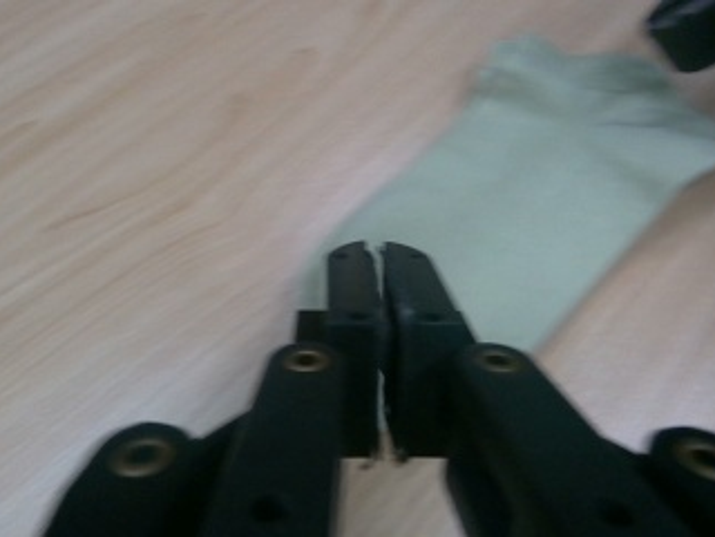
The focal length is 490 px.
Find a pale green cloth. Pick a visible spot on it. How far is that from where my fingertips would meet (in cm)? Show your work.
Where the fingertips would meet: at (369, 301), depth ≈ 11.4 cm
Pale green cloth: at (577, 144), depth ≈ 19.1 cm
Forward = object depth − fingertip depth = 19.1 − 11.4 = 7.7 cm
Right of the fingertips ≈ 8.9 cm
Down from the fingertips ≈ -5.7 cm
Straight-line distance = √(forward² + right² + down²) = √(7.7² + 8.9² + (-5.7)²) = 13.1 cm
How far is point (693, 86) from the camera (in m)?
0.211
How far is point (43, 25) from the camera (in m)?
0.255
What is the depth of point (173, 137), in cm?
21.0
